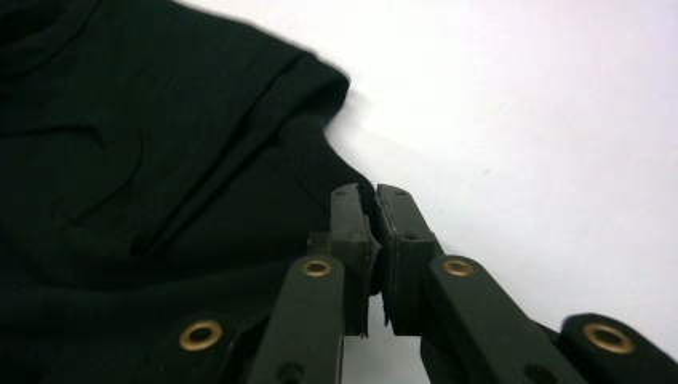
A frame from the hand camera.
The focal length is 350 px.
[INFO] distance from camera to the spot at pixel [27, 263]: 14.2 centimetres
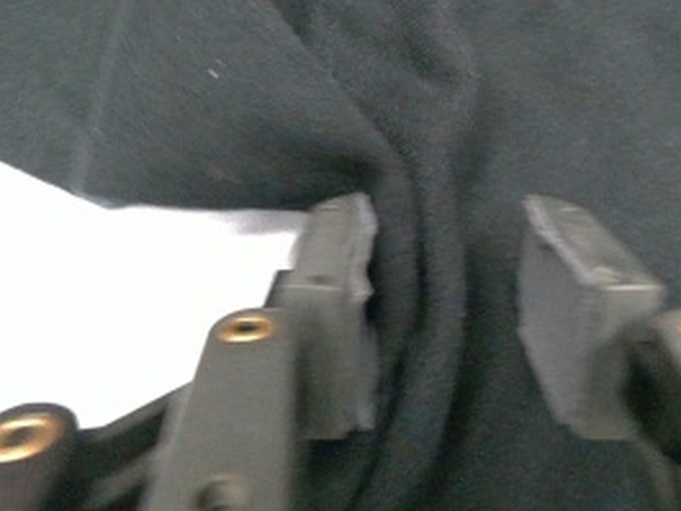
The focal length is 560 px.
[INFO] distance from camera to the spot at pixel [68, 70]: 12.4 centimetres
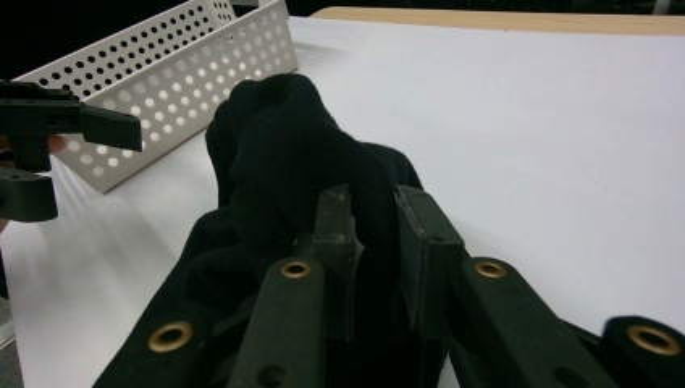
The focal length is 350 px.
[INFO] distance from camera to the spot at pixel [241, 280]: 11.8 centimetres
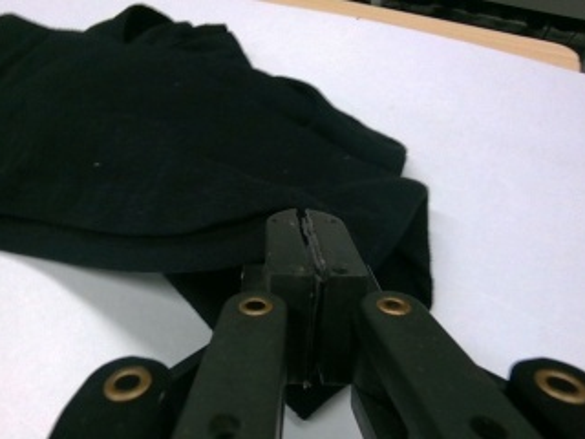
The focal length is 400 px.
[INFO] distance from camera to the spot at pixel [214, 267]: 15.0 centimetres
